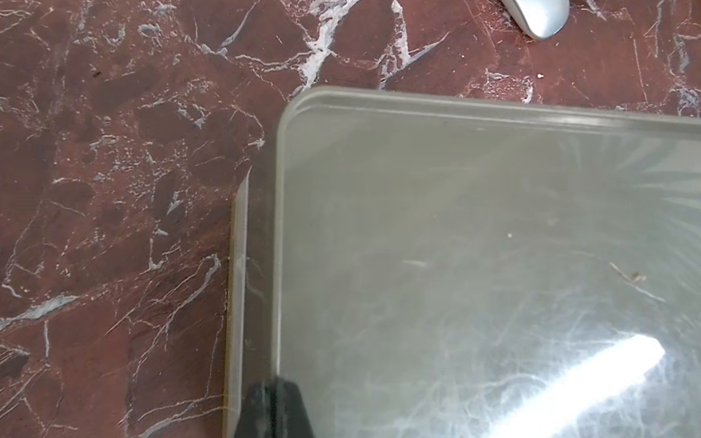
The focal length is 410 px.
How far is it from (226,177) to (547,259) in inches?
8.65

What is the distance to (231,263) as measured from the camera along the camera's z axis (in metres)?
0.30

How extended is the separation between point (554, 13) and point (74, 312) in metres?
0.46

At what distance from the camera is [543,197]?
0.524 ft

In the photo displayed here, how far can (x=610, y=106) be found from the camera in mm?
436

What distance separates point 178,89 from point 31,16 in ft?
0.39

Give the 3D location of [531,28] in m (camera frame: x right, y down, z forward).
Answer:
(0.159, -0.162, 0.393)

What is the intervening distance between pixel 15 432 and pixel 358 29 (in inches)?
14.68

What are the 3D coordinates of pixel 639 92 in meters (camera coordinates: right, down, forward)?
(0.272, -0.118, 0.449)

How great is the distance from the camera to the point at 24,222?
0.25m

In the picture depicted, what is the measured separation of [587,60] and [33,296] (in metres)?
0.51

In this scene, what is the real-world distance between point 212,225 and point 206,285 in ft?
0.13

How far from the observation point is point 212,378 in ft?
0.97

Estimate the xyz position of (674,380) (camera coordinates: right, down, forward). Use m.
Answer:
(0.102, 0.047, 0.165)

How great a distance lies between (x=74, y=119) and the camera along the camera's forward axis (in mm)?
264

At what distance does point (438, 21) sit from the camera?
0.38 m

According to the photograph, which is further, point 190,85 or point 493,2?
point 493,2

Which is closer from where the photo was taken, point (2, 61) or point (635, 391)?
point (635, 391)

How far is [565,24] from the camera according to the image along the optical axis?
0.42 metres

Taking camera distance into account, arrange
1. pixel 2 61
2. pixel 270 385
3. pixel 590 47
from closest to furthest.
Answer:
pixel 270 385, pixel 2 61, pixel 590 47

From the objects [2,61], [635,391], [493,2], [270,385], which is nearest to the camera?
[270,385]

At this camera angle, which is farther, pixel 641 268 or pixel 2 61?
pixel 2 61

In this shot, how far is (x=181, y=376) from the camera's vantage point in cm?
28.7
